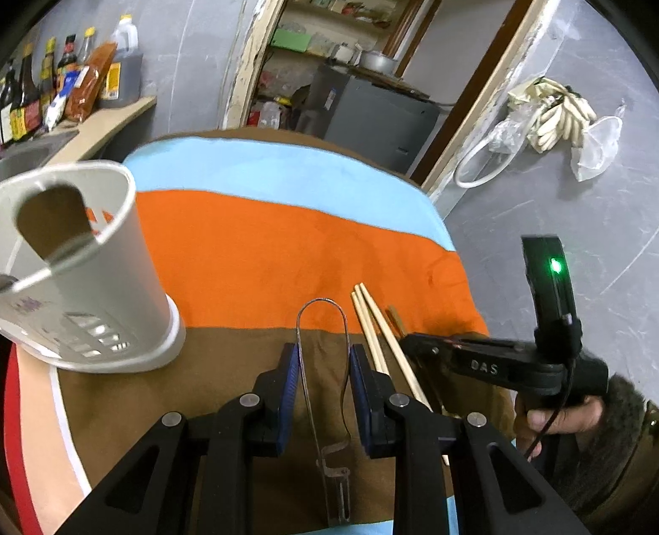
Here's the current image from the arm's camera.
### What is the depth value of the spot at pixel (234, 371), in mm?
approximately 163 mm

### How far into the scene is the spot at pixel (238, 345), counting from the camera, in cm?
approximately 17.7 cm

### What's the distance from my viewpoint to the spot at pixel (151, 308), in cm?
approximately 11.6 cm

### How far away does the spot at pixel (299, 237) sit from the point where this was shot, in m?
approximately 0.265 m

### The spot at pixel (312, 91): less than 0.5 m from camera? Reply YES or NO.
NO

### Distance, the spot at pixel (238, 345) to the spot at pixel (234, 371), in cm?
approximately 2.1 cm

